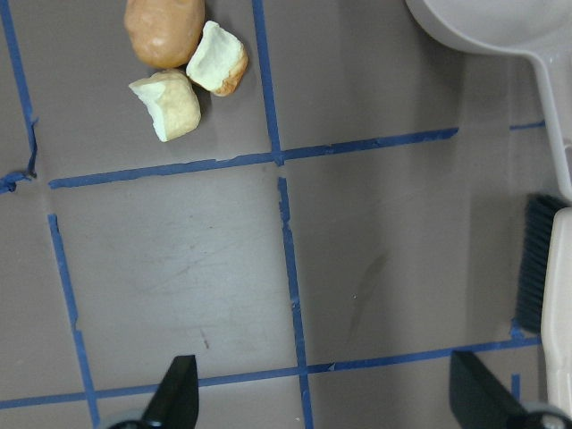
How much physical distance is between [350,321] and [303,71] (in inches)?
10.56

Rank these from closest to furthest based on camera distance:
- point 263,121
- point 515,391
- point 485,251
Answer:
point 263,121 < point 485,251 < point 515,391

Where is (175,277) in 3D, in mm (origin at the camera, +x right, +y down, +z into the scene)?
(-120, 66, 443)

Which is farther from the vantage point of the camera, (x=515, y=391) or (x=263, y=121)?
(x=515, y=391)

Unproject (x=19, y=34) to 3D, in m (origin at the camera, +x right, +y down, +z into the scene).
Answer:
(-0.258, -0.174, 0.395)

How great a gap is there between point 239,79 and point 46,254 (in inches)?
10.70

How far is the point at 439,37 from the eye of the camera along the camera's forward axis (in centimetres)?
39.5

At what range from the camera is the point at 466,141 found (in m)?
0.422

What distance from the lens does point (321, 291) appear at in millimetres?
449

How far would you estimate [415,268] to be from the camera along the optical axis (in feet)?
1.463

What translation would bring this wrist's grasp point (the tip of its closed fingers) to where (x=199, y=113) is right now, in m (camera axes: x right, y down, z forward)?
(-0.095, -0.153, 0.227)

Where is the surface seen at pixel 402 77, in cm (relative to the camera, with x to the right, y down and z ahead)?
(11.3, -13.7, 40.9)

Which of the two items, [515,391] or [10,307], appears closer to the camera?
[10,307]

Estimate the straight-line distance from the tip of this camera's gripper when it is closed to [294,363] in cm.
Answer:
32.2

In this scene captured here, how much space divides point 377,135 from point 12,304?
0.426m

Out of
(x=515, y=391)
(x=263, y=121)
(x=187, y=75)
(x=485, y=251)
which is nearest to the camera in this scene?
(x=187, y=75)

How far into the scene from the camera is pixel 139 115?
41.1cm

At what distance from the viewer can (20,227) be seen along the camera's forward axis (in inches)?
16.90

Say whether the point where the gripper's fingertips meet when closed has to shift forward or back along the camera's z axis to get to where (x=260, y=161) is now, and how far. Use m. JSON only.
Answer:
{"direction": "forward", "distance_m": 0.261}

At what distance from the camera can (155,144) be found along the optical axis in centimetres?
41.7

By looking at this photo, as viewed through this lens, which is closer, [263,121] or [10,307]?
[263,121]

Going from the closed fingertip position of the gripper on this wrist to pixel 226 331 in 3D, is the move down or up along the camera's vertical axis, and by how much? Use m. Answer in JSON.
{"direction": "down", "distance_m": 0.069}

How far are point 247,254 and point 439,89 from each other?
0.842 feet

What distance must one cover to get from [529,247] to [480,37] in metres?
0.223

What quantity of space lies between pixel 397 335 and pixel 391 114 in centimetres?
23.9

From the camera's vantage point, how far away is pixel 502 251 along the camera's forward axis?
444mm

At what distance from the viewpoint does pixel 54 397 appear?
1.531 feet
